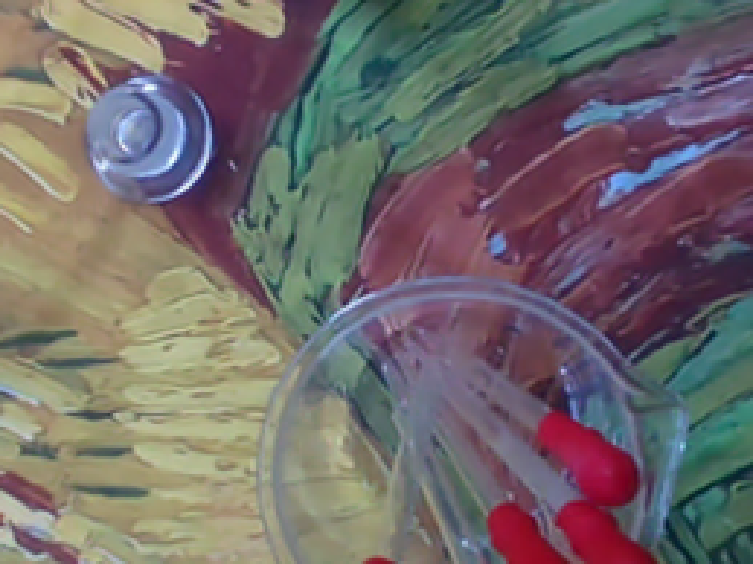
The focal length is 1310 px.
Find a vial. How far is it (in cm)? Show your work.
Pixel: (146, 126)
Endpoints: (151, 77), (151, 202)
Size in pixels = 202 - 77 = 125 px
Actual size: about 3.7 cm
Distance from the camera = focal length * actual size / size in pixels = 1310 * 3.7 / 125 = 38.8 cm
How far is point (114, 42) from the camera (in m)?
0.392
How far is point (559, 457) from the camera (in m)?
0.288
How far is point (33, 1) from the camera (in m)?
0.394
